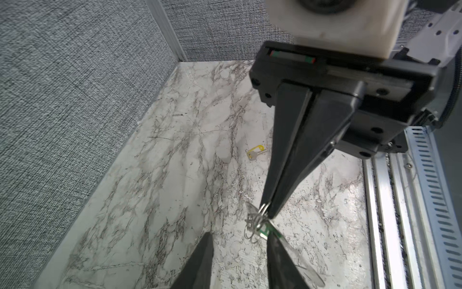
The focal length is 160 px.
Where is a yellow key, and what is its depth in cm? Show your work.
Position in the image: (255, 152)
Endpoints: (248, 157), (264, 146)
Apparent size = √((264 − 248)² + (157 − 146)²) = 19 px
Real size ≈ 5.1 cm
Distance from the camera = focal length × real size / apparent size = 160 × 5.1 / 19 = 42.9 cm
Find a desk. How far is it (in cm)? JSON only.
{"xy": [175, 175], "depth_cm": 45.6}
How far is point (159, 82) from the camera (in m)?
0.699
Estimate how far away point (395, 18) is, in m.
0.064
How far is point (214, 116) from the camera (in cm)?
53.5
